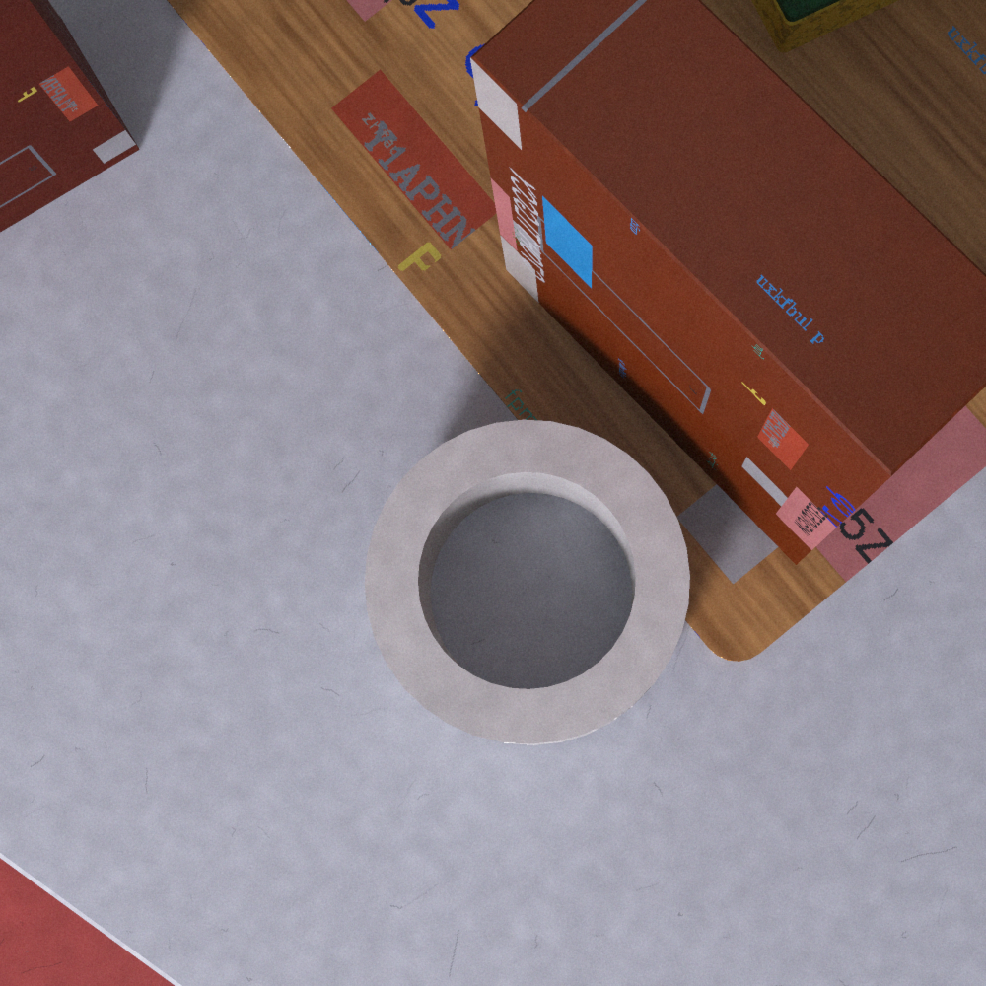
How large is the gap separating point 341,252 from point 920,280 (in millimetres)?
286

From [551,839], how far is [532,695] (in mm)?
72

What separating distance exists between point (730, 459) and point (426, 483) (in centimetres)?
10.6

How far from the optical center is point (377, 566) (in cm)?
60.1

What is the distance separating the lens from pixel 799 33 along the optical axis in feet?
2.149

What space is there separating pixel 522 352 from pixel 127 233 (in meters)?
0.164

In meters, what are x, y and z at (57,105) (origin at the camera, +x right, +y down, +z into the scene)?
(-0.157, -0.139, 0.616)

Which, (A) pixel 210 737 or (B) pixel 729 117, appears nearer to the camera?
(B) pixel 729 117

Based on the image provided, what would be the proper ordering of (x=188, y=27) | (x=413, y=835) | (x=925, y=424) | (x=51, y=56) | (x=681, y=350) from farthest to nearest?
(x=188, y=27) → (x=413, y=835) → (x=51, y=56) → (x=681, y=350) → (x=925, y=424)

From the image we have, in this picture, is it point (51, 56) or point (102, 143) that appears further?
point (102, 143)

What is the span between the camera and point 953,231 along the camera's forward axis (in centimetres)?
65.7

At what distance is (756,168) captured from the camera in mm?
452

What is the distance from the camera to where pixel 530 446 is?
60.4 centimetres

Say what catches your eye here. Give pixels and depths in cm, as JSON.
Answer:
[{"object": "box", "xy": [726, 255], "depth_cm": 44.9}]

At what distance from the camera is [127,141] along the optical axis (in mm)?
670

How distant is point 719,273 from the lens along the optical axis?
1.471 feet

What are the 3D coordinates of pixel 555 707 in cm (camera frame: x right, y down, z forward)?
(2.2, 7.4, 59.0)

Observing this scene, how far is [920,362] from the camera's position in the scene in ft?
1.450
